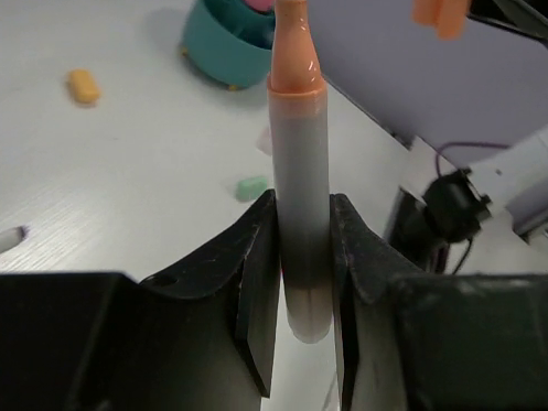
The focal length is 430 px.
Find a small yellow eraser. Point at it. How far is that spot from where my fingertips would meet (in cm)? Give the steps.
Where the fingertips would meet: pixel (306, 199), depth ≈ 14.9 cm
Small yellow eraser: pixel (85, 92), depth ≈ 48.0 cm
Ahead = object depth − fingertip depth = 48.0 − 14.9 = 33.1 cm
Right of the fingertips ≈ -26.0 cm
Down from the fingertips ≈ -8.4 cm
Distance = √(ahead² + right² + down²) = √(33.1² + (-26.0)² + (-8.4)²) = 42.9 cm
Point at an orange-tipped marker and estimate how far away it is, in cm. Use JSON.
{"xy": [296, 83], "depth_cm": 9.8}
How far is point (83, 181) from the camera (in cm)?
42.7
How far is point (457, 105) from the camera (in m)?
0.844
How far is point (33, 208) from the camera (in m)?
0.384
